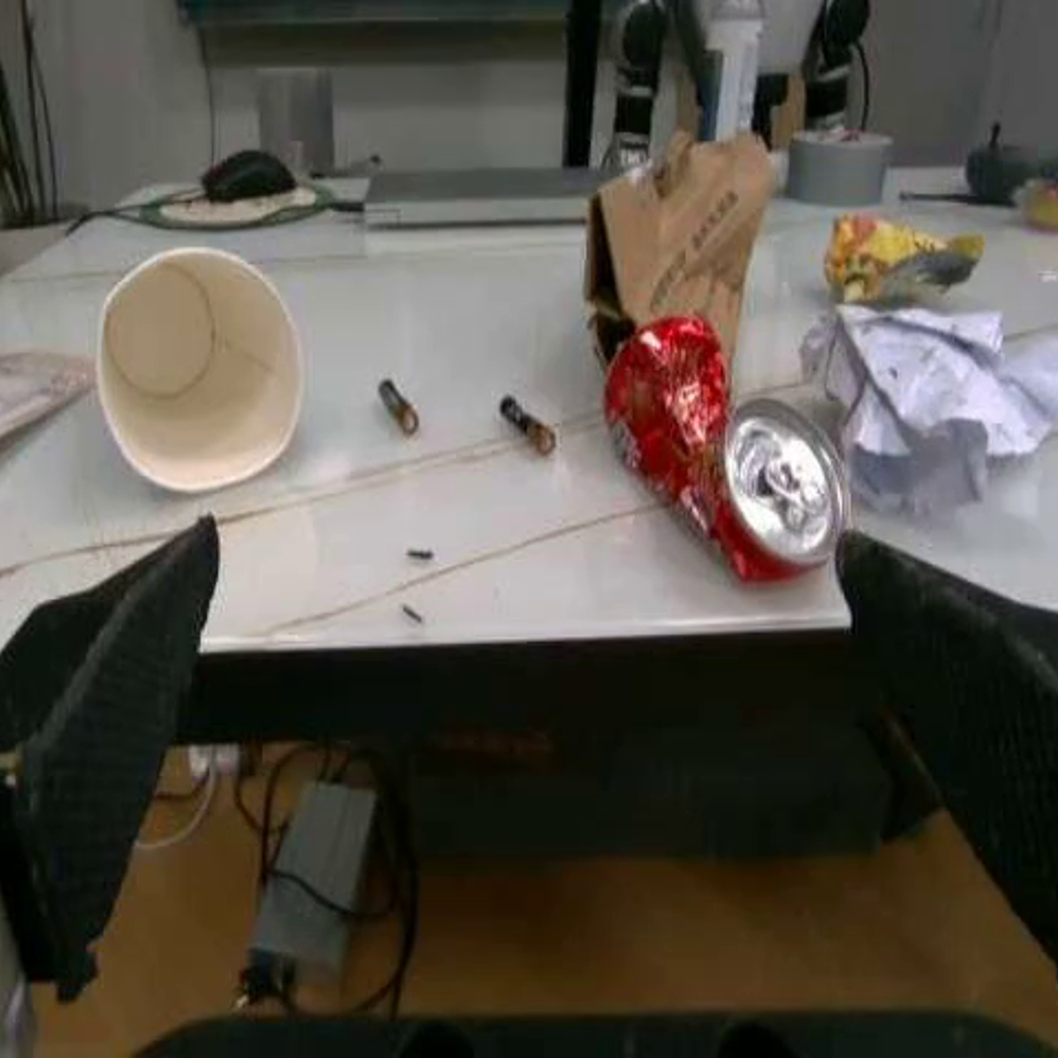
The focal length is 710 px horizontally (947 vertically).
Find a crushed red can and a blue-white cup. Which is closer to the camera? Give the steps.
Crushed red can: at (721, 455), depth ≈ 27.1 cm
Blue-white cup: at (203, 366), depth ≈ 35.1 cm
Compare the depths: 27.1 < 35.1
Closer to the camera: crushed red can
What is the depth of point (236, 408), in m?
0.368
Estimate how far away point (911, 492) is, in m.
0.304
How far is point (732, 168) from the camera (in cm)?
48.5
